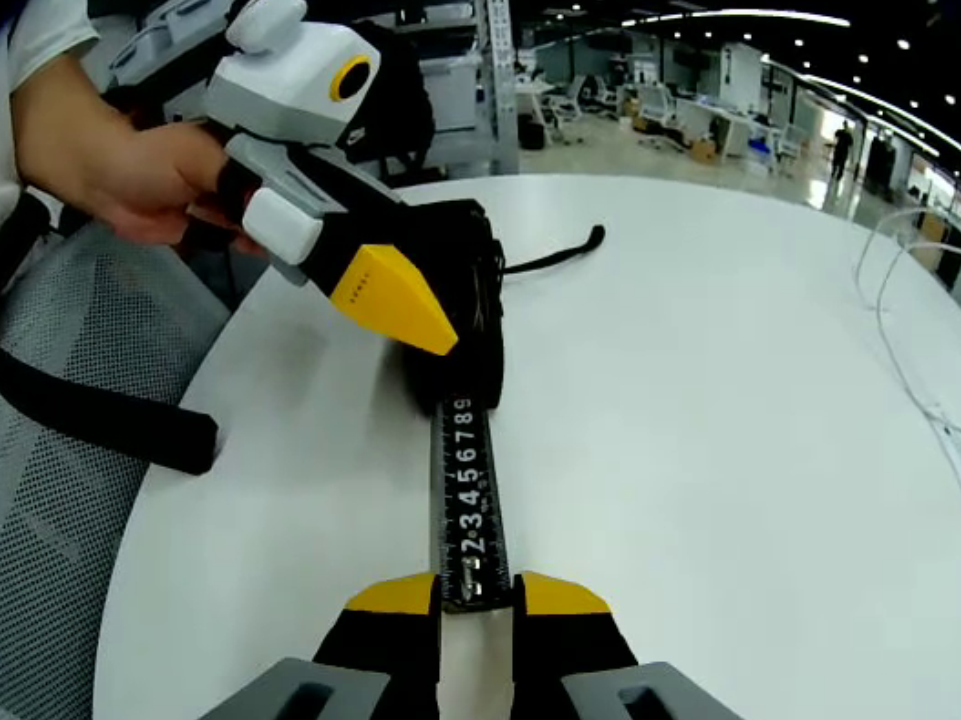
Seen from the camera, the tape measure lies at a depth of 4.7 inches.
To fit around the tape measure, the fingers should spread 0.9 inches.
